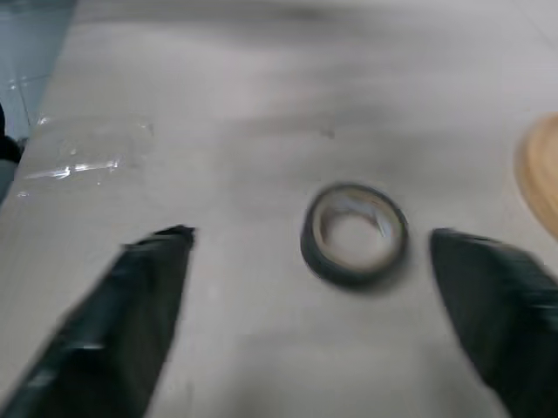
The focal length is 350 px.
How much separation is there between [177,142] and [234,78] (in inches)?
2.62

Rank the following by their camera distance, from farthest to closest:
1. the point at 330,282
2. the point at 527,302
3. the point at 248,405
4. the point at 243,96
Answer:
1. the point at 243,96
2. the point at 330,282
3. the point at 248,405
4. the point at 527,302

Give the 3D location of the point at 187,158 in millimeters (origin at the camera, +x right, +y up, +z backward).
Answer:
(-49, 28, -194)

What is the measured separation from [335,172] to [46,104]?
188mm

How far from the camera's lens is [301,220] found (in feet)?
0.562

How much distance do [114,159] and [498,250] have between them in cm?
18.6

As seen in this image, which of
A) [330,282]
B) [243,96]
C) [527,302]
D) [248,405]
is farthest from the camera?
[243,96]

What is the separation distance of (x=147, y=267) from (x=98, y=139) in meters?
0.160

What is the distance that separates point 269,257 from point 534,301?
109 millimetres

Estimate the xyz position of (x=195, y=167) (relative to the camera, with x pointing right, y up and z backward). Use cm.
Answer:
(-4.3, 2.2, -19.0)

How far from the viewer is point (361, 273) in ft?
0.499

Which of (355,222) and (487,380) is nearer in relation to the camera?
(487,380)

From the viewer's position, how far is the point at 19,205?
6.90 inches

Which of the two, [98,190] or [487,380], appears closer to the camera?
[487,380]

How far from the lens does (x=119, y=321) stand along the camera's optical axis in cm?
5.9

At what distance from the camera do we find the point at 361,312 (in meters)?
0.138

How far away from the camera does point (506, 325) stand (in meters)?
0.065

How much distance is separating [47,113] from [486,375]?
25.3 cm

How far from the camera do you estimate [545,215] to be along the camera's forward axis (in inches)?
7.02

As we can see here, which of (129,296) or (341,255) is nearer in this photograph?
(129,296)

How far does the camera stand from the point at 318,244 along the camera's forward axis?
0.535 feet

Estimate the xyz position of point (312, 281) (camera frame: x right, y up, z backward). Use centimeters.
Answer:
(1.8, -3.3, -15.1)

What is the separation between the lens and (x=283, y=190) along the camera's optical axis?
0.598 ft
